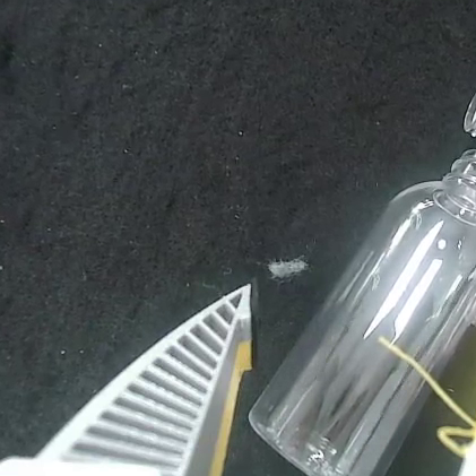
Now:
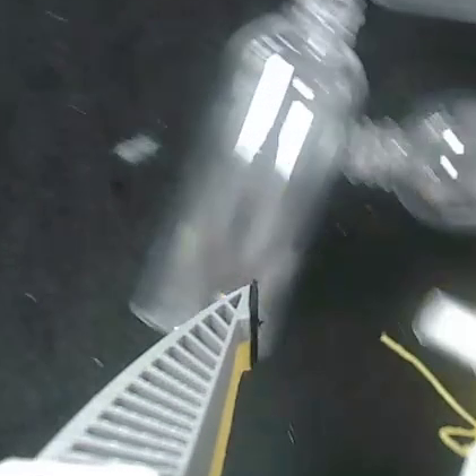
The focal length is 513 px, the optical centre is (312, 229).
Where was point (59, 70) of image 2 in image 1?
[238, 176]
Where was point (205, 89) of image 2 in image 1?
[360, 227]
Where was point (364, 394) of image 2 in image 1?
out of view
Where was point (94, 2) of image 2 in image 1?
[286, 128]
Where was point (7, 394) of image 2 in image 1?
hidden
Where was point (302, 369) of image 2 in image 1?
out of view
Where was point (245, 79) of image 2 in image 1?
[398, 228]
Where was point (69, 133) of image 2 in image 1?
[229, 233]
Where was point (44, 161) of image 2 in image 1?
[199, 251]
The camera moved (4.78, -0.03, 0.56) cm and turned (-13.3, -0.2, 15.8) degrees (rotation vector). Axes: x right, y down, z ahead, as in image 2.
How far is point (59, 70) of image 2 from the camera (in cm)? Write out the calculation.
In image 1: (238, 176)
Lens distortion: small
Without the rotation = (238, 176) rotated by (13.3, 0.2, -15.8) degrees = (207, 76)
Parallax in x = 207 - 59 = 148 px
Pixels from centre = 207 - 312 = -105 px
Depth = (focal length * move right - pixels from centre * move ahead) / parallax = (513 * 4.78 - (-105) * 0.56) / 148 = (2452.14 - (-58.8)) / 148 = 2510.94 / 148 = 17.0 cm
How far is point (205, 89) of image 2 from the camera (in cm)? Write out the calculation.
In image 1: (360, 227)
Lens distortion: small
Without the rotation = (360, 227) rotated by (13.3, 0.2, -15.8) degrees = (344, 93)
Parallax in x = 344 - 205 = 139 px
Pixels from centre = 344 - 312 = 32 px
Depth = (focal length * move right - pixels from centre * move ahead) / parallax = (513 * 4.78 - 32 * 0.56) / 139 = (2452.14 - 17.92) / 139 = 2434.22 / 139 = 17.5 cm
